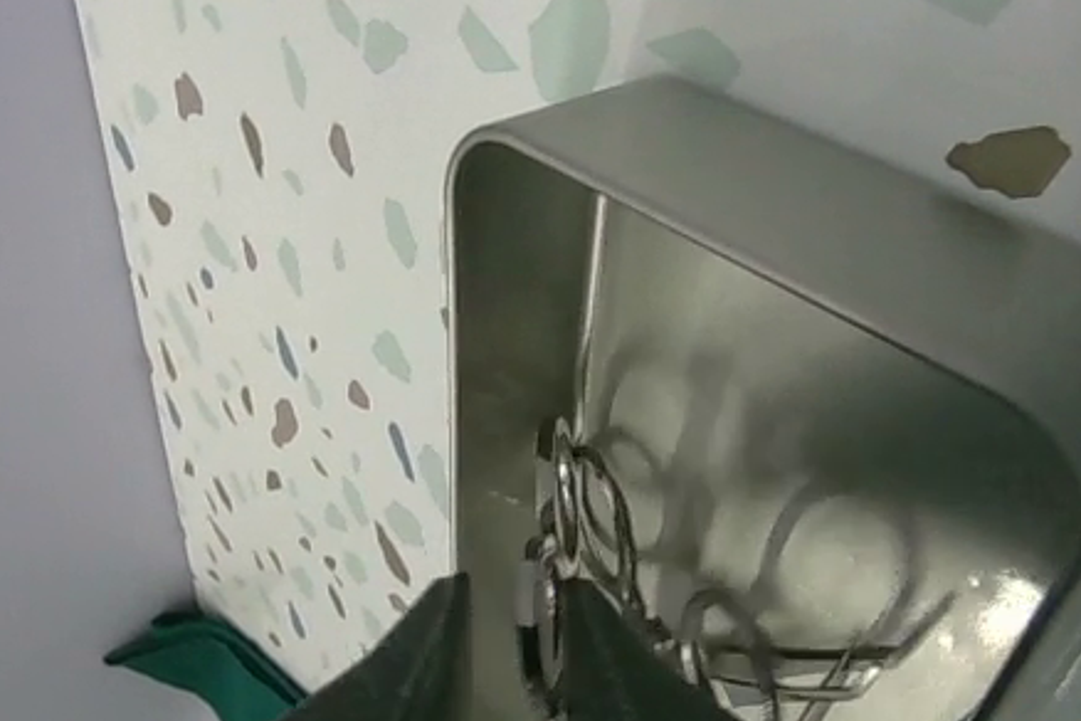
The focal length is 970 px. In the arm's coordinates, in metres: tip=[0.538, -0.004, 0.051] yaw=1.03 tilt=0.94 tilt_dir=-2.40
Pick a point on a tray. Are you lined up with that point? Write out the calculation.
Tray: pixel (867, 398)
Where the gripper would land if lowered vertically: (679, 516)
Gap right in the image ≈ 0.029 m
Gap up in the image ≈ 0.037 m
Image right, in the arm's axes = (cos(yaw), sin(yaw)) = (cos(1.03), sin(1.03)) = (0.515, 0.857)
Image up, in the arm's axes = (-sin(yaw), cos(yaw)) = (-0.857, 0.515)
Move = gap right * image right + gap up * image up = 0.029 * (0.515, 0.857) + 0.037 * (-0.857, 0.515) = (-0.017, 0.044) m
New position = tip + move = (0.538, -0.004) + (-0.017, 0.044) = (0.521, 0.040) m
Distance to move = sqrt((-0.017)^2 + 0.044^2) = 0.047 m
Lined up (within 0.02 m)? 0.047 >= 0.02, so no
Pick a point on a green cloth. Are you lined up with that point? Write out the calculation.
Green cloth: pixel (188, 650)
Where the gripper would land if lowered vertically: (679, 516)
Gap right in the image ≈ -0.309 m
Gap up in the image ≈ -0.276 m
Image right, in the arm's axes = (cos(yaw), sin(yaw)) = (cos(1.03), sin(1.03)) = (0.515, 0.857)
Image up, in the arm's axes = (-sin(yaw), cos(yaw)) = (-0.857, 0.515)
Move = gap right * image right + gap up * image up = -0.309 * (0.515, 0.857) + (-0.276) * (-0.857, 0.515) = (0.077, -0.407) m
New position = tip + move = (0.538, -0.004) + (0.077, -0.407) = (0.615, -0.411) m
Distance to move = sqrt(0.077^2 + (-0.407)^2) = 0.414 m
Lined up (within 0.02 m)? 0.414 >= 0.02, so no
